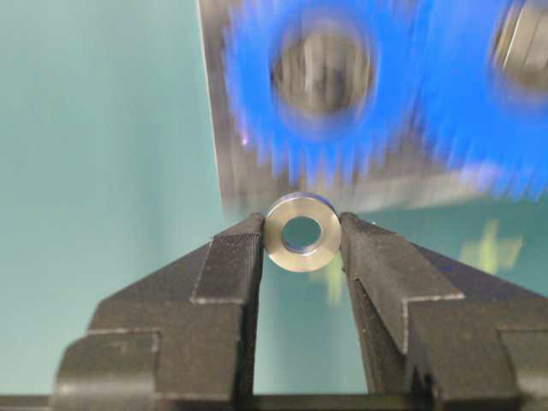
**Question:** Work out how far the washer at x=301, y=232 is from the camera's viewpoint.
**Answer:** about 26.6 centimetres

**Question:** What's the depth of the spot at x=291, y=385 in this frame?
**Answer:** about 28.2 centimetres

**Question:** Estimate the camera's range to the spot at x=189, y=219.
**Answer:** about 26.7 centimetres

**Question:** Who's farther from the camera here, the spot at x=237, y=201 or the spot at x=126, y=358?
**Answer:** the spot at x=237, y=201

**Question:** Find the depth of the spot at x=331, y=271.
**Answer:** about 26.9 centimetres

